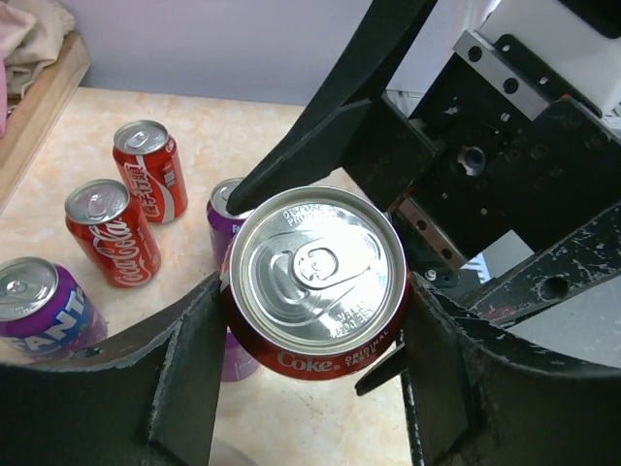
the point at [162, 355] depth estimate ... 7.8 centimetres
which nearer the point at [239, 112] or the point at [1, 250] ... the point at [1, 250]
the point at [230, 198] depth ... 17.2 centimetres
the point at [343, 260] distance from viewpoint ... 11.4 centimetres
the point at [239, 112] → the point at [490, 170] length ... 52.7 centimetres
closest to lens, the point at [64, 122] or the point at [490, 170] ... the point at [490, 170]
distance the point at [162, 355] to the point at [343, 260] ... 5.6 centimetres
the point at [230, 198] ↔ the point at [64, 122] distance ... 52.9 centimetres
